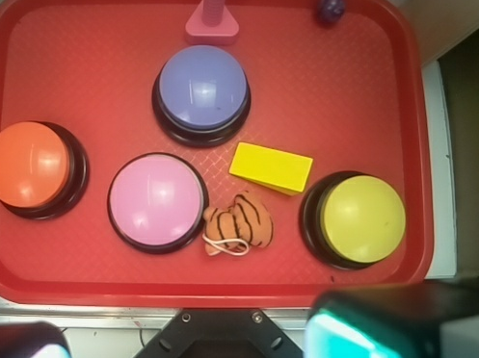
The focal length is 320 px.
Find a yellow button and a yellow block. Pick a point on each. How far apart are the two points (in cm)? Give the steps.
Yellow button: at (361, 218), depth: about 25.9 cm
Yellow block: at (272, 168), depth: about 27.9 cm
Difference in the image plane: about 8.3 cm
Depth difference = 27.9 - 25.9 = 2.0 cm
Distance = sqrt(difference in the image plane^2 + depth difference^2) = sqrt(8.3^2 + 2.0^2) = 8.5 cm
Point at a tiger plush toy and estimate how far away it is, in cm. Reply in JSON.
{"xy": [238, 223], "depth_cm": 25.9}
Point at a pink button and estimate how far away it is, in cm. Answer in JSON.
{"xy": [158, 199], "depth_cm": 26.1}
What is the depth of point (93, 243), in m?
0.299
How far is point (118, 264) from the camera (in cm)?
29.8
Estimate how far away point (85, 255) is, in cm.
29.8
